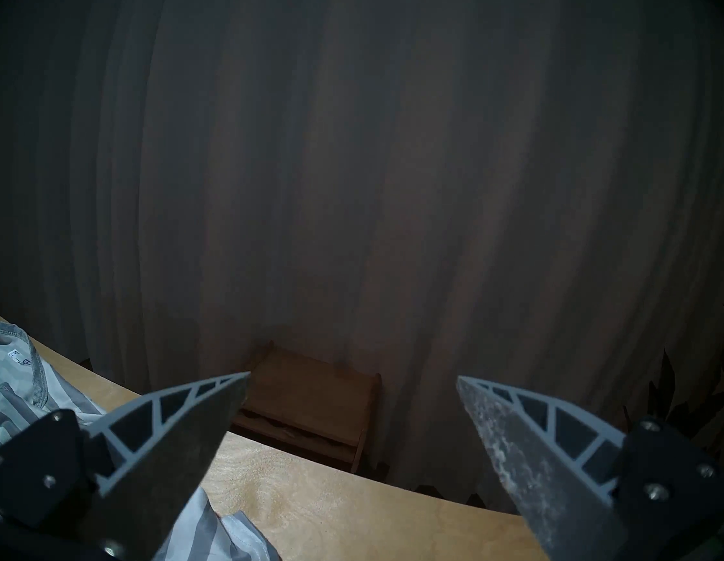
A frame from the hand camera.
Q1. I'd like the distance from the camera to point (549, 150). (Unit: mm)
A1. 646

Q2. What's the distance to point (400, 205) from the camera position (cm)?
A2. 77.2

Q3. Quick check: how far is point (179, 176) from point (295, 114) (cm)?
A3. 38.0

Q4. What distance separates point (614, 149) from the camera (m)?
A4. 0.610

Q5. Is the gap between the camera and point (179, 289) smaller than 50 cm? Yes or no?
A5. no

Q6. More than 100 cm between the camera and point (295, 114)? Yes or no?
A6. no

